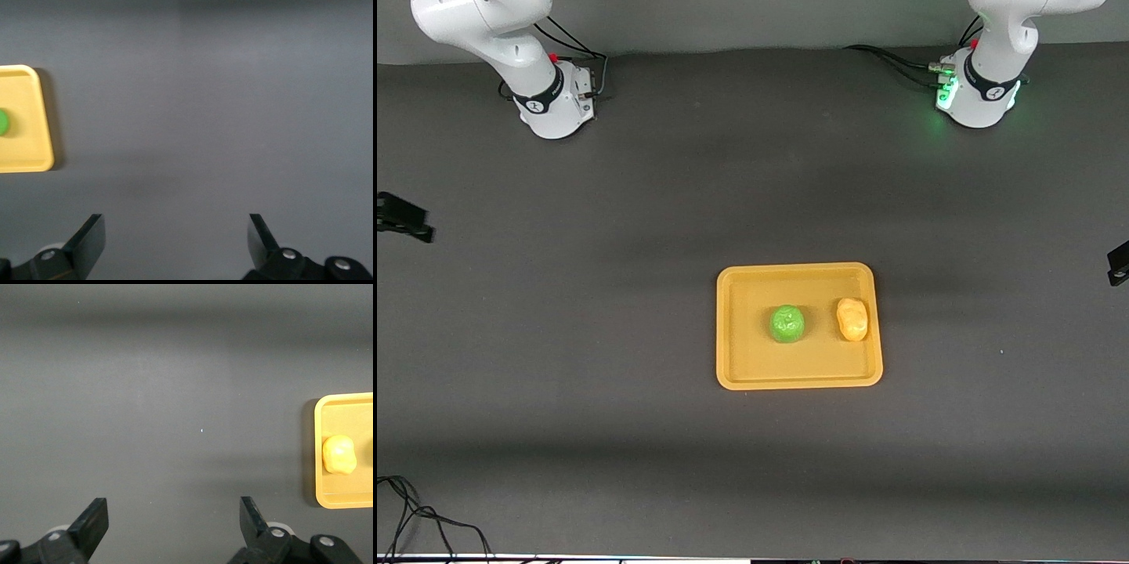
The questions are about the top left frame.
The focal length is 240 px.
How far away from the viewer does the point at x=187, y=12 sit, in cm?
around 54.4 cm

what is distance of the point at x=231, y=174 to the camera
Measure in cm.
around 62.9 cm

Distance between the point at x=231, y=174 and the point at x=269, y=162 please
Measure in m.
around 0.101 m

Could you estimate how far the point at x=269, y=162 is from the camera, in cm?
around 61.6 cm

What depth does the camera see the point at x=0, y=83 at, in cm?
around 60.2 cm

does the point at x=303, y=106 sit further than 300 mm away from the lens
yes

